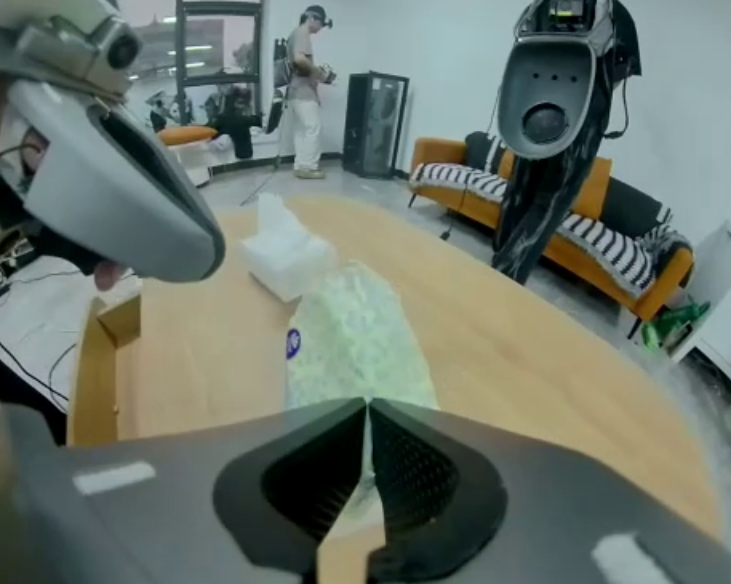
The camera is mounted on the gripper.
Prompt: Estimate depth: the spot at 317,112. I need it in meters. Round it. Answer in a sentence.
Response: From the lens, the spot at 317,112 is about 1.89 m away.

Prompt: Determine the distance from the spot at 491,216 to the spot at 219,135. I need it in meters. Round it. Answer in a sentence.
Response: A straight line from the spot at 491,216 to the spot at 219,135 would be 2.65 m long.

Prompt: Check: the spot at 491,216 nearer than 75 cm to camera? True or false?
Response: False

